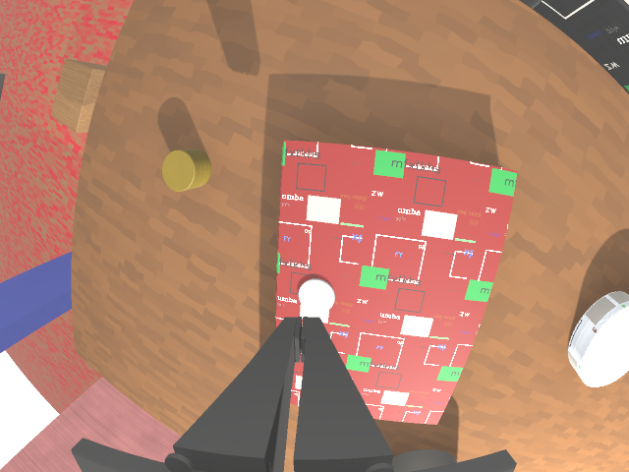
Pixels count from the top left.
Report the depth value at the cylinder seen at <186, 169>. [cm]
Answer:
Looks like 19.8 cm.
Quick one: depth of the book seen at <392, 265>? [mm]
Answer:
The depth is 183 mm.
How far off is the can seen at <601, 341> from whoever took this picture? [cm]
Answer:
Roughly 15.3 cm.
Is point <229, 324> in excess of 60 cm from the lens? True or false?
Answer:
false
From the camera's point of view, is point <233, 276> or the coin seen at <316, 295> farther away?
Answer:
Point <233, 276> is further away.
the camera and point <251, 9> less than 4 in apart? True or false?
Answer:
false
